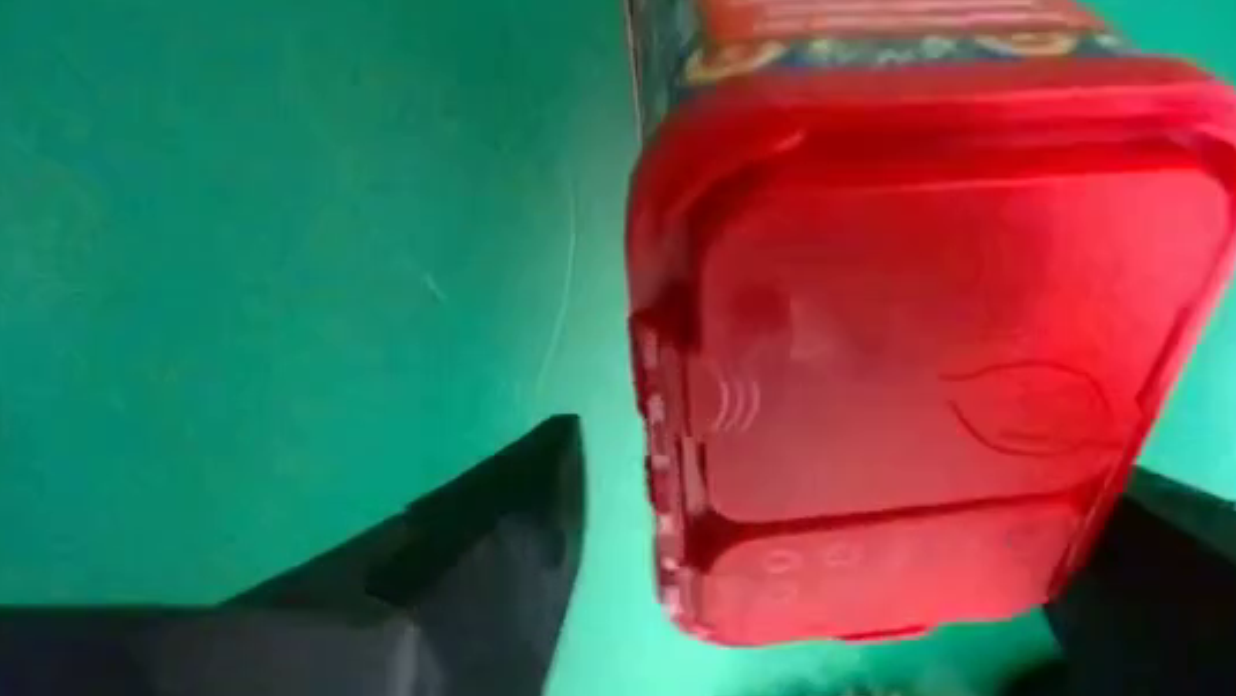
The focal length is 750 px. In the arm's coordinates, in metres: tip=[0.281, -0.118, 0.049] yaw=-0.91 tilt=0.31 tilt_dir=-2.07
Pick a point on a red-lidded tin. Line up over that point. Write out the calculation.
Red-lidded tin: at (936, 373)
Spot straight below the gripper: (800, 448)
Offset right in the image ≈ 0.004 m
Offset up in the image ≈ 0.039 m
Image right, in the arm's axes = (cos(yaw), sin(yaw)) = (cos(-0.91), sin(-0.91)) = (0.614, -0.790)
Image up, in the arm's axes = (-sin(yaw), cos(yaw)) = (0.790, 0.614)
Move = offset right × image right + offset up × image up = 0.004 × (0.614, -0.790) + 0.039 × (0.790, 0.614) = (0.033, 0.021) m
Target = tip + move = (0.281, -0.118) + (0.033, 0.021) = (0.314, -0.097) m
Distance to move = √(0.033² + 0.021²) = 0.039 m
Already lined up (within 0.02 m)? 0.039 ≥ 0.02, so no
